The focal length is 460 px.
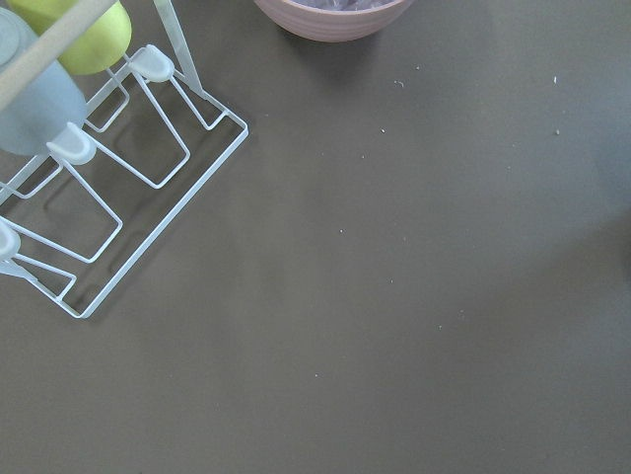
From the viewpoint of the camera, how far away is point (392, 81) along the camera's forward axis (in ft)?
1.52

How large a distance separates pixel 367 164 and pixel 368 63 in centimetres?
10.8

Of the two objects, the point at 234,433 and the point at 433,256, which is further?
the point at 433,256

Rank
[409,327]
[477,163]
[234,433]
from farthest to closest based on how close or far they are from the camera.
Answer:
1. [477,163]
2. [409,327]
3. [234,433]

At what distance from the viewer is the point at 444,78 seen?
0.47 metres

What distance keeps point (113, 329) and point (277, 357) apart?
0.473ft

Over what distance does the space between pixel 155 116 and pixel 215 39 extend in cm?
9.9

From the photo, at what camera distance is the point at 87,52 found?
1.109 feet

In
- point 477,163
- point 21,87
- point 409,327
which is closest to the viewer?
point 21,87

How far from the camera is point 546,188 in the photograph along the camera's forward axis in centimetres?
45.5

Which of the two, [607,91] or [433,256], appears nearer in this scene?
[433,256]

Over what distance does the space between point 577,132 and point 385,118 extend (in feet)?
0.66

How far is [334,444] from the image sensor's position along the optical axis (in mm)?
394

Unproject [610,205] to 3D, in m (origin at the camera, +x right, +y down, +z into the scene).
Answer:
(0.294, -0.034, 0.456)

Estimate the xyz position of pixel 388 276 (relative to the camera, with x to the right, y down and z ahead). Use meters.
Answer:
(0.068, 0.035, 0.426)

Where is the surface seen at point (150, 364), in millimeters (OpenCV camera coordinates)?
(-143, 108, 395)

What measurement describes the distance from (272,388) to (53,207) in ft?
0.84

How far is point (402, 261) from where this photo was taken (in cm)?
43.0

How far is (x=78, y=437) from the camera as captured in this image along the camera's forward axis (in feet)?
1.25

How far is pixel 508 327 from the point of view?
0.42 m

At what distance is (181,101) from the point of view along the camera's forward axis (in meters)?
0.44

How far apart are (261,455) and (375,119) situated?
326mm

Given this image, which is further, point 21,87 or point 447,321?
point 447,321
